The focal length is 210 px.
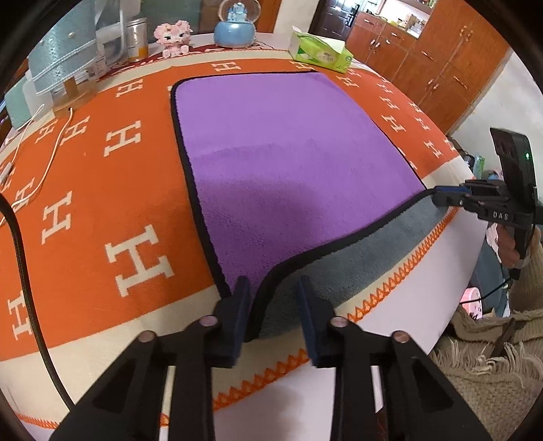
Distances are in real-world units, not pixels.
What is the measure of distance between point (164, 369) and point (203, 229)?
0.341 feet

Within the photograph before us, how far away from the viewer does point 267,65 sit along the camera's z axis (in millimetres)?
313

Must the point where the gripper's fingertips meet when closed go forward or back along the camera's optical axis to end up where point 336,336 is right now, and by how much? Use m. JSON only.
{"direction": "back", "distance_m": 0.058}

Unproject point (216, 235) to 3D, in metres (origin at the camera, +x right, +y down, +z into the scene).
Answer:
(-0.039, 0.004, 0.148)

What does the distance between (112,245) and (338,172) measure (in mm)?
219

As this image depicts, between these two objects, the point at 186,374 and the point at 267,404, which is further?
the point at 267,404

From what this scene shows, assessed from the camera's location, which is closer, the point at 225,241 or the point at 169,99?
the point at 225,241

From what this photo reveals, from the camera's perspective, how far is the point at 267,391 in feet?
0.36

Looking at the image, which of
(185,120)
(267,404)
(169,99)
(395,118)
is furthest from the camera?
(395,118)

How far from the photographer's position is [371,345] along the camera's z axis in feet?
0.22

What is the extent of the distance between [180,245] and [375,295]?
0.533 ft

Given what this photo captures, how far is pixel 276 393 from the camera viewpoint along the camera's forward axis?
11.1 cm

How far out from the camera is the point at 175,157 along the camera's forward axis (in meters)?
0.17

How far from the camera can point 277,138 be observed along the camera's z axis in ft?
0.67

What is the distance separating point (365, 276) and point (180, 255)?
13.7 centimetres

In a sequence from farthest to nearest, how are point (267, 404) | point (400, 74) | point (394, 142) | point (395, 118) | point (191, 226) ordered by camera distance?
1. point (400, 74)
2. point (395, 118)
3. point (394, 142)
4. point (191, 226)
5. point (267, 404)

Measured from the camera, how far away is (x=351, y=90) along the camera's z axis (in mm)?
335

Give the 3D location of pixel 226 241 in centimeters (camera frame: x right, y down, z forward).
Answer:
(-3.1, 0.8, 14.7)

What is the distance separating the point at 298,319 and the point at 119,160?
213mm

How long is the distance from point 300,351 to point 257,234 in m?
0.09

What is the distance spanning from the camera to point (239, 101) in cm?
22.4

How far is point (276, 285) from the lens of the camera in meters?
0.12

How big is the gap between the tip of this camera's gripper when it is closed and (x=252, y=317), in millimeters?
28

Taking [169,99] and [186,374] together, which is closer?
[186,374]

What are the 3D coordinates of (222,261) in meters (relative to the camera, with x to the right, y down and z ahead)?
(-0.033, 0.022, 0.140)

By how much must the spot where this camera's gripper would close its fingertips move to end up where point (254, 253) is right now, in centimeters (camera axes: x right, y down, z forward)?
(-1.1, -1.8, 1.7)

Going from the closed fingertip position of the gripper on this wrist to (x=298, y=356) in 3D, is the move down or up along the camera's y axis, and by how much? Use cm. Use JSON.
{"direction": "down", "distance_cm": 5.3}
